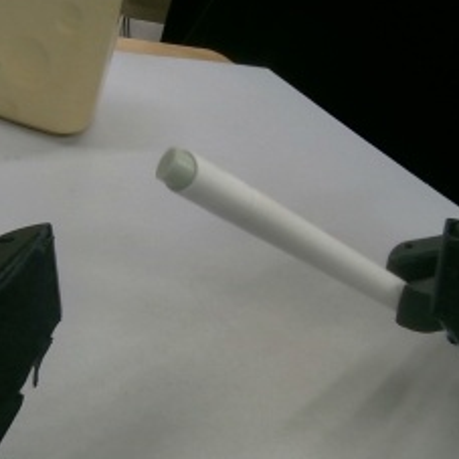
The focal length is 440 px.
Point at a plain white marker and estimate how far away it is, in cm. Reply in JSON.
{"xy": [193, 176], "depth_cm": 12.6}
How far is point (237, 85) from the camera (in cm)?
52.3
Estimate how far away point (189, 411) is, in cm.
17.4
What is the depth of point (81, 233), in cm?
22.9
